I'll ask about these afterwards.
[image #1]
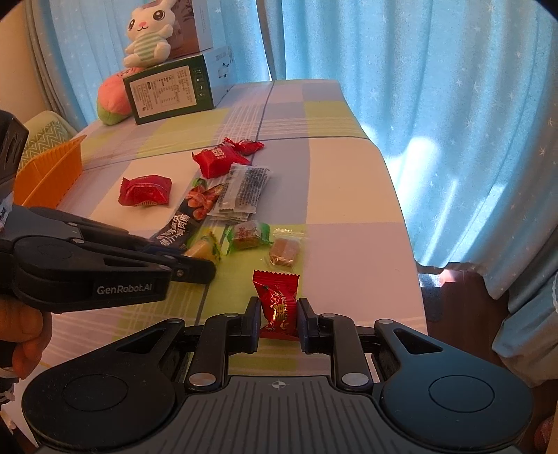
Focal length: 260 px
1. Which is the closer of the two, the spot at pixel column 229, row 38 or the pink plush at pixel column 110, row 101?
the pink plush at pixel column 110, row 101
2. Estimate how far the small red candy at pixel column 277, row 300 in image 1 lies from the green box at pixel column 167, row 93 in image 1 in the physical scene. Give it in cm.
53.5cm
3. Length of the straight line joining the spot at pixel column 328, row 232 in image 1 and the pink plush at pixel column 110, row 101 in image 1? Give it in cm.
63.6cm
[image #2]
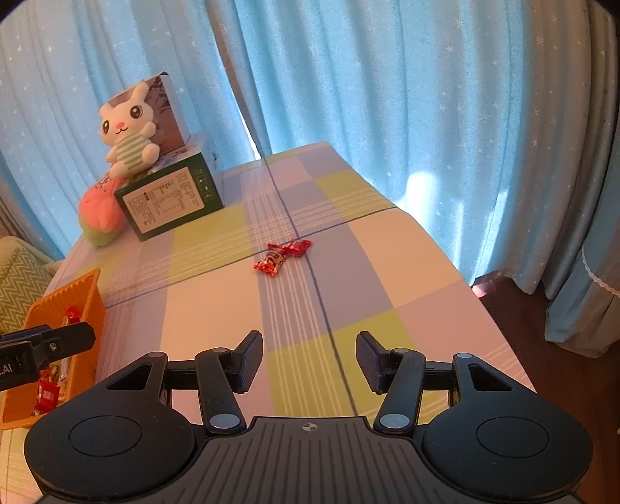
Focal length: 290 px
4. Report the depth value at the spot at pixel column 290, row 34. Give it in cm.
57.7cm
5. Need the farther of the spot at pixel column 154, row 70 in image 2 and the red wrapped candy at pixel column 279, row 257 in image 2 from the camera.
the spot at pixel column 154, row 70 in image 2
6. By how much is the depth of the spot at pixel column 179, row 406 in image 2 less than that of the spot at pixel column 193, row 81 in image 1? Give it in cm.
18.0cm
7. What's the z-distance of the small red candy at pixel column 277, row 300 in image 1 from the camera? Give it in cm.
14.3cm
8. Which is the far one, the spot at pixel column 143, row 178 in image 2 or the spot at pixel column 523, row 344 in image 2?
the spot at pixel column 523, row 344 in image 2
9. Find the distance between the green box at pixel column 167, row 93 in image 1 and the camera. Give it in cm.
46.4cm
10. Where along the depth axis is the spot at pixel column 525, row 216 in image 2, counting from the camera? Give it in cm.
91.9cm
